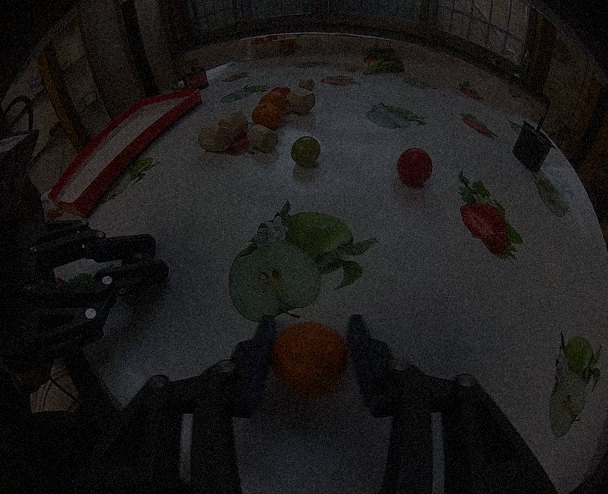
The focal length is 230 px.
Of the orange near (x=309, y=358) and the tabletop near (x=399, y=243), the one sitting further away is the tabletop.
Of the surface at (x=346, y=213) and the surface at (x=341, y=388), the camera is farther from the surface at (x=346, y=213).
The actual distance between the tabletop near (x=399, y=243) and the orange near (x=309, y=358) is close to 103 millimeters.
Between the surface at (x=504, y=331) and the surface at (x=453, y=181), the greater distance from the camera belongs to the surface at (x=453, y=181).
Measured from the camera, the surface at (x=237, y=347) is 92 millimeters away.
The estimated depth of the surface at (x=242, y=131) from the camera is 233 millimeters.
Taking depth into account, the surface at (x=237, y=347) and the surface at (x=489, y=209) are 232 millimeters apart.
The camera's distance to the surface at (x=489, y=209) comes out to 171 millimeters.
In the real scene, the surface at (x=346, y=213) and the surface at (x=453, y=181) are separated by 124 millimeters, point to point.
